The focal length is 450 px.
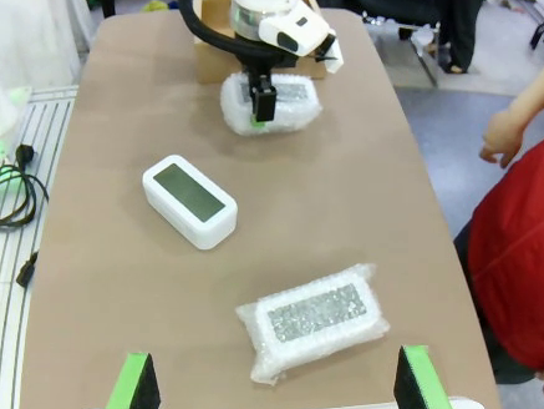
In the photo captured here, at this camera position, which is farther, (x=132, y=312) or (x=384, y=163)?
(x=384, y=163)

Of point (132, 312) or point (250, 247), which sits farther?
point (250, 247)

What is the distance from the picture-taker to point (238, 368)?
504 millimetres

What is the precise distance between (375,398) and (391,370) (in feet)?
0.137

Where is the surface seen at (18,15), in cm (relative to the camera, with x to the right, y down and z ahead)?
(-109.3, -83.6, 163.5)

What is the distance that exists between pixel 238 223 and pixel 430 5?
2.031m

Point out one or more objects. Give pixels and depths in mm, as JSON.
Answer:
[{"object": "white clock", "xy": [191, 200], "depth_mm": 591}]

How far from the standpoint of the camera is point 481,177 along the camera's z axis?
78.43 inches

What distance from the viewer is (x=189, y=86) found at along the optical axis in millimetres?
802

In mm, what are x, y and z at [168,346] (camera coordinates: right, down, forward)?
(-124, 168, 515)

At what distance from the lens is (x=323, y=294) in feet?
1.669

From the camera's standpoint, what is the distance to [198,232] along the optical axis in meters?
0.564

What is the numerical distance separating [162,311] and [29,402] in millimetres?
207

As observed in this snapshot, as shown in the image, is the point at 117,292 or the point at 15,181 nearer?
the point at 117,292

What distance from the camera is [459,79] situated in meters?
2.446

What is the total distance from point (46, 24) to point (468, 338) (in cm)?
197.3

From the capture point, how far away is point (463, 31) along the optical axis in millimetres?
2288

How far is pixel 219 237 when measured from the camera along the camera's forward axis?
23.57 inches
